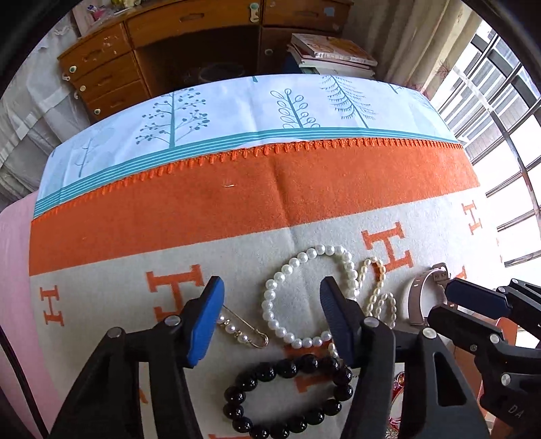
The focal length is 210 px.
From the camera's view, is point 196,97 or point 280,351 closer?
point 280,351

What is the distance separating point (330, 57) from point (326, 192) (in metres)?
0.546

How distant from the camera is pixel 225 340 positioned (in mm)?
131

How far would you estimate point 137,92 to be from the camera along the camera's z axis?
2.109 ft

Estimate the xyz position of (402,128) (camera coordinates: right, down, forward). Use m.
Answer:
(0.173, -0.130, 0.206)

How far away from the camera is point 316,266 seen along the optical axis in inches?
5.93

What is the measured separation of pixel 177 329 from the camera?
7.1cm

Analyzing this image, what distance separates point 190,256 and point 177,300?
3.5 centimetres

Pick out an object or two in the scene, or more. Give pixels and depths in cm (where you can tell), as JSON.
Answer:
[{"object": "tree-printed cloth", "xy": [236, 111], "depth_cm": 19.0}, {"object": "blanket", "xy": [202, 216], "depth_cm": 15.6}, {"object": "round-pearl bracelet", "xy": [265, 305]}, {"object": "wooden desk", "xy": [189, 24]}, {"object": "pearl-set safety pin", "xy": [242, 339], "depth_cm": 13.0}, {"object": "black bead bracelet", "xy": [286, 368]}]

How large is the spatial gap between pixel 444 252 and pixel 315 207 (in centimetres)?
15.4

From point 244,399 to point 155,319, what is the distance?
3.55 inches

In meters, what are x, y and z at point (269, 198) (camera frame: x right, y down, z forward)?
(0.000, -0.024, 0.163)

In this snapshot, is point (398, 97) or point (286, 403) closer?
point (286, 403)

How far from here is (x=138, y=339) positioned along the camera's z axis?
0.210ft

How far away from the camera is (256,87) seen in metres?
0.205

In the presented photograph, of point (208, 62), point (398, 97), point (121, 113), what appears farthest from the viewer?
point (208, 62)

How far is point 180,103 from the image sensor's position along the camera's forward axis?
19.4 cm

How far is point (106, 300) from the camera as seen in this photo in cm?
12.9
